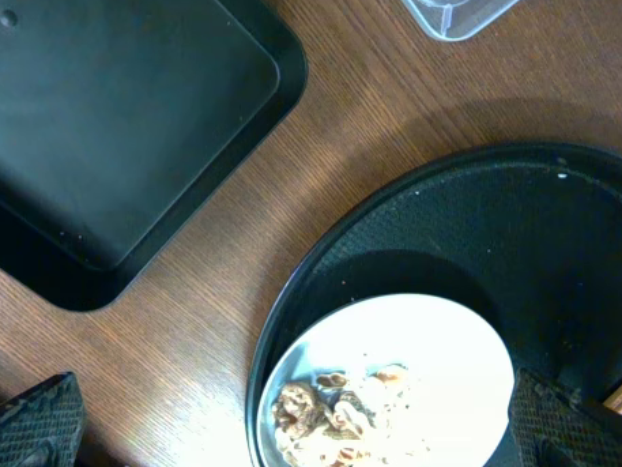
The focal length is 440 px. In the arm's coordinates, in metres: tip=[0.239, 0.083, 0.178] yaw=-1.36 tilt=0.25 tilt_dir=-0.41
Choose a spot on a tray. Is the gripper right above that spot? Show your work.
Tray: pixel (68, 109)
Going straight down, the gripper lands at: (254, 216)
Gap right in the image ≈ -0.102 m
Gap up in the image ≈ 0.063 m
Image right, in the arm's axes = (cos(yaw), sin(yaw)) = (cos(-1.36), sin(-1.36)) = (0.209, -0.978)
Image up, in the arm's axes = (-sin(yaw), cos(yaw)) = (0.978, 0.209)
Move = gap right × image right + gap up × image up = -0.102 × (0.209, -0.978) + 0.063 × (0.978, 0.209) = (0.040, 0.113) m
New position = tip + move = (0.239, 0.083) + (0.040, 0.113) = (0.279, 0.196) m
Length of the move = √(0.040² + 0.113²) = 0.120 m
Lined up (within 0.02 m)? 0.120 ≥ 0.02, so no
